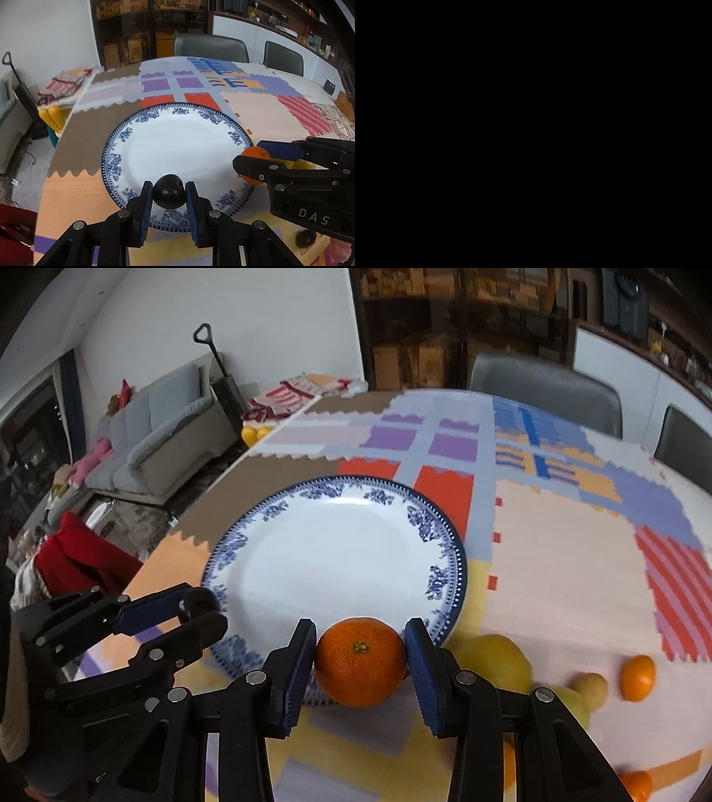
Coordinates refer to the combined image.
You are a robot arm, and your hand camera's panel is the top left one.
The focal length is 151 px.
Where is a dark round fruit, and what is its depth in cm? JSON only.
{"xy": [169, 193], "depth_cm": 10.5}
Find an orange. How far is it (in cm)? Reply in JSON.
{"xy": [256, 152], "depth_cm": 13.8}
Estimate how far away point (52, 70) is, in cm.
105.7
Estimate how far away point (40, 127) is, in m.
1.285
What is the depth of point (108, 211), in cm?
15.6
